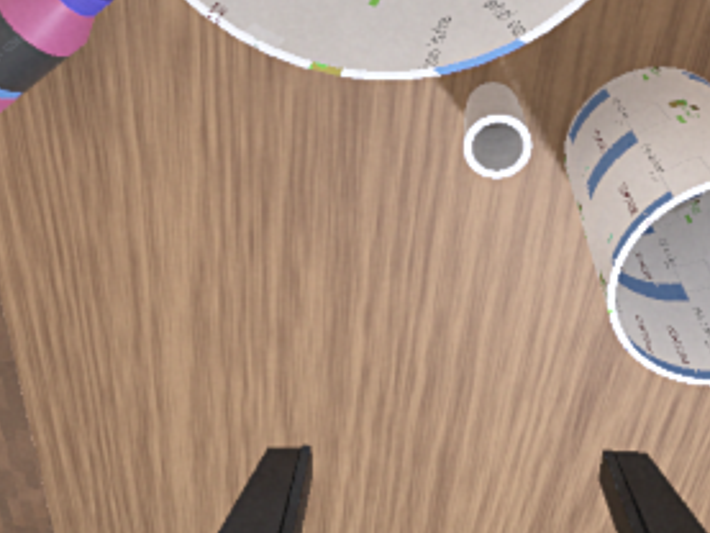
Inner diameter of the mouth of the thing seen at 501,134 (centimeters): 2.4
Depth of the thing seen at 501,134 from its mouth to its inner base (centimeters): 5.1
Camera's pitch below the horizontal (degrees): 57
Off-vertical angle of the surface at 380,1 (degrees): 34
